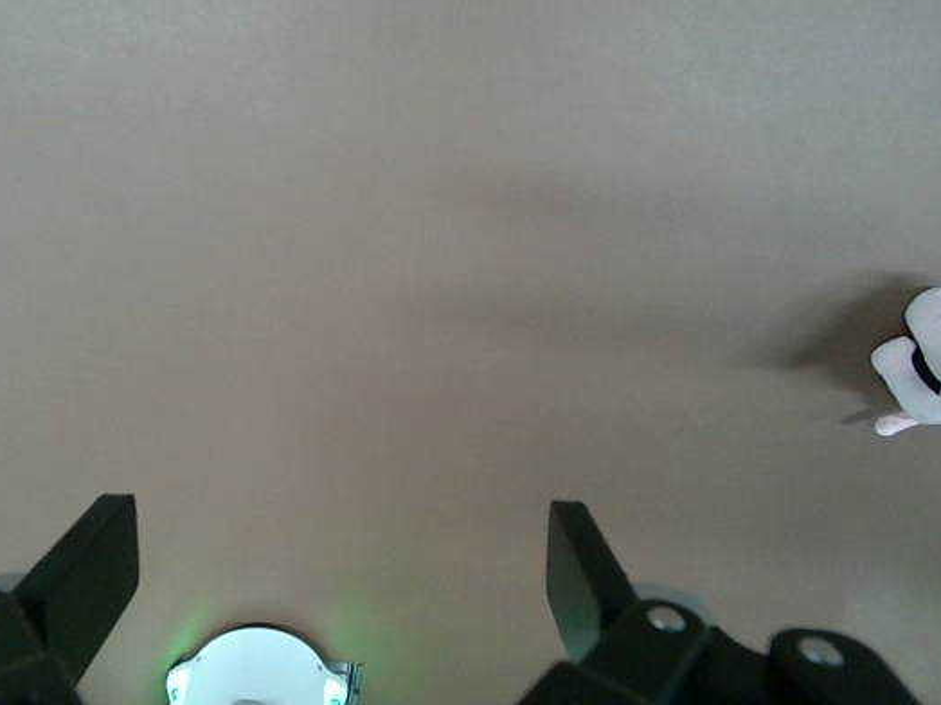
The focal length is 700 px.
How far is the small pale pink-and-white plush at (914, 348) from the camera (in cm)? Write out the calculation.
Actual size: about 11.2 cm
Edge pixels: (914, 299), (914, 425)
Size in pixels = 425 - 299 = 126 px
Distance from the camera = focal length * actual size / size in pixels = 700 * 11.2 / 126 = 62.2 cm
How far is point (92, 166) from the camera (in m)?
0.568
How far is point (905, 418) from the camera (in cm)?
63.0
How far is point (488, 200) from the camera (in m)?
0.585
